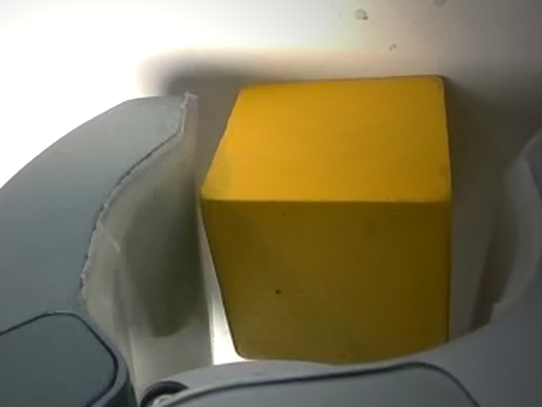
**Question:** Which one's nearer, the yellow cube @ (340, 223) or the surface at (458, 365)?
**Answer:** The nearer to the camera, of the yellow cube @ (340, 223) and the surface at (458, 365), is the surface at (458, 365).

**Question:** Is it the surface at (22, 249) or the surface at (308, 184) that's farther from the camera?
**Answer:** From the camera's viewpoint, the farther of the surface at (22, 249) and the surface at (308, 184) is the surface at (308, 184).

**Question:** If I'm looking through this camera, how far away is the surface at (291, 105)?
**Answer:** The surface at (291, 105) lies at roughly 129 mm from the camera.

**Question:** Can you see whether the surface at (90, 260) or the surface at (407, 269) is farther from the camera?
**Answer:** From the camera's viewpoint, the farther of the surface at (90, 260) and the surface at (407, 269) is the surface at (407, 269).

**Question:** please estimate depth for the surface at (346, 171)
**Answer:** As far as I can tell, the surface at (346, 171) is 110 mm from the camera.

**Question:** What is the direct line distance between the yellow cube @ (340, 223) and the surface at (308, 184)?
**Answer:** The direct distance between the yellow cube @ (340, 223) and the surface at (308, 184) works out to 8 mm.

